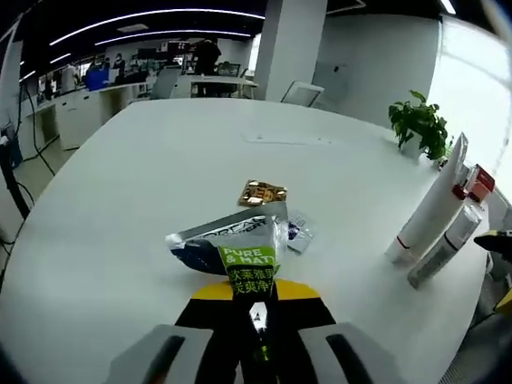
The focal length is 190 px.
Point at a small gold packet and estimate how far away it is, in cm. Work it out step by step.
Location: (257, 193)
Opposite edges: (243, 191), (285, 198)
Size in the image = sqrt((285 - 243)^2 + (198 - 191)^2) = 43 px
Real size ≈ 6.3 cm
Distance from the camera = focal length * real size / size in the image = 190 * 6.3 / 43 = 27.8 cm
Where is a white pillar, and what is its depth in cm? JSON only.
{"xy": [288, 52], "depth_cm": 218.9}
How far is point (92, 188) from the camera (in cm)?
22.9
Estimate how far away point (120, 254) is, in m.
0.161
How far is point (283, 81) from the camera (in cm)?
246.3
